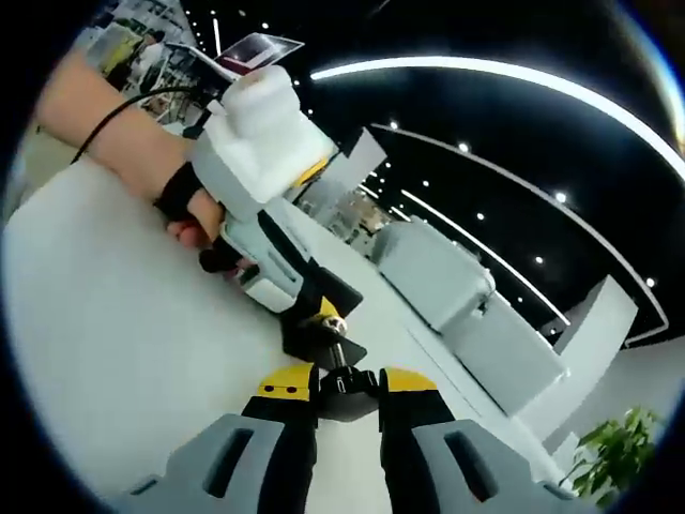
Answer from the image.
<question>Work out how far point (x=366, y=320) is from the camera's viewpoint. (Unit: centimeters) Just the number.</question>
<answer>32.4</answer>
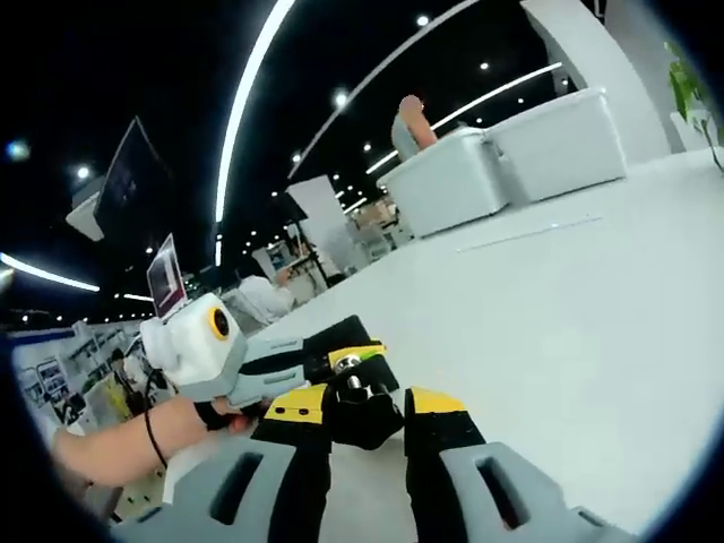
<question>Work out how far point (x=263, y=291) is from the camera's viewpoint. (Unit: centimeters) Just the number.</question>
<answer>146.7</answer>
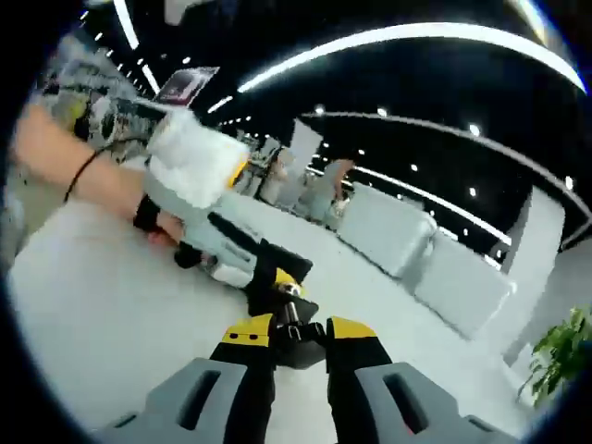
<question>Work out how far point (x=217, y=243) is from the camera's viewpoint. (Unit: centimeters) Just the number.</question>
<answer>14.0</answer>
